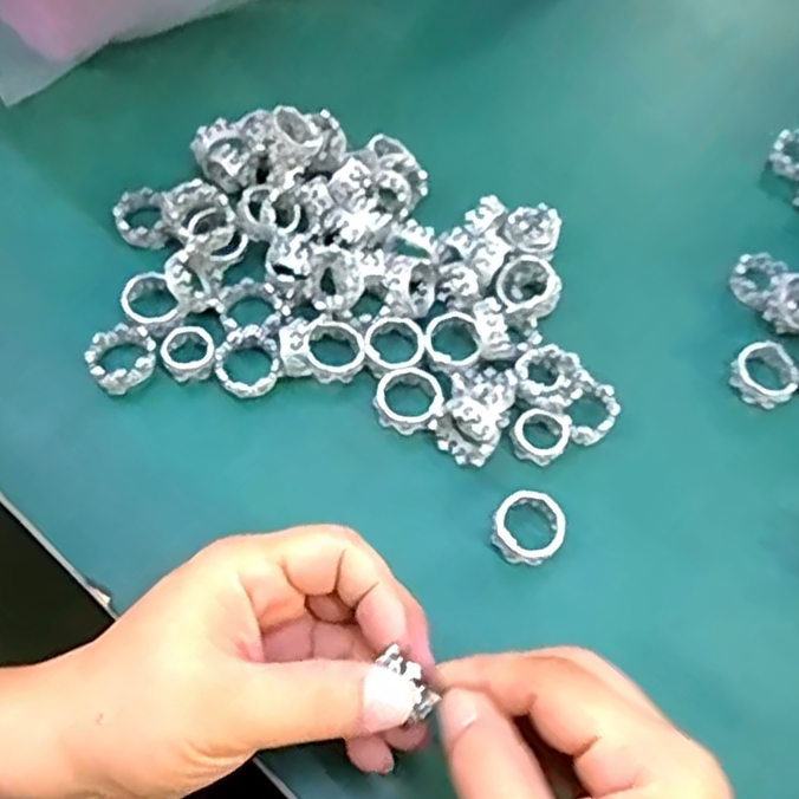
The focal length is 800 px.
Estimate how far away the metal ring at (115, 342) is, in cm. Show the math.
Opposite edges: (120, 322), (120, 396)
True size ≈ 3.1 cm
Size in pixels = 396 - 322 = 74 px
Depth = focal length * true size / size in pixels = 800 * 3.1 / 74 = 33.5 cm
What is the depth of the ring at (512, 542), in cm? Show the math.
Opposite edges: (528, 490), (528, 565)
True size ≈ 3.0 cm
Size in pixels = 565 - 490 = 75 px
Depth = focal length * true size / size in pixels = 800 * 3.0 / 75 = 32.0 cm
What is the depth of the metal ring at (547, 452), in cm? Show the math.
Opposite edges: (509, 434), (571, 434)
True size ≈ 2.6 cm
Size in pixels = 571 - 509 = 62 px
Depth = focal length * true size / size in pixels = 800 * 2.6 / 62 = 33.5 cm
